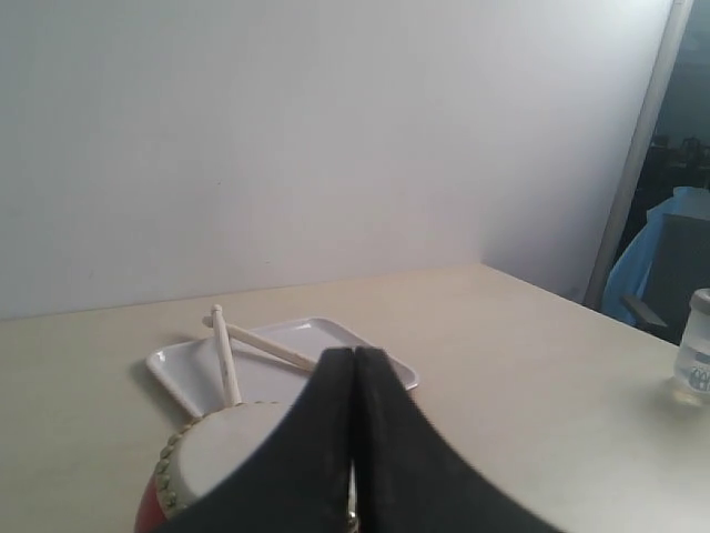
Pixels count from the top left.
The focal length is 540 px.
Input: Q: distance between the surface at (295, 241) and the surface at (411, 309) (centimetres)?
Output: Roughly 21 cm.
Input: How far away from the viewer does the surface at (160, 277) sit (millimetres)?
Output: 724 mm or so.
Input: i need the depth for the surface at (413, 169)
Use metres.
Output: I'd say 0.94 m.
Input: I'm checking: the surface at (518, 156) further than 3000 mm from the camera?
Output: No
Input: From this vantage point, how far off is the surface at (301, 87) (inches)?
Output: Depth: 30 in.
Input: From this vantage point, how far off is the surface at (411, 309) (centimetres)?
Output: Maybe 85 cm.
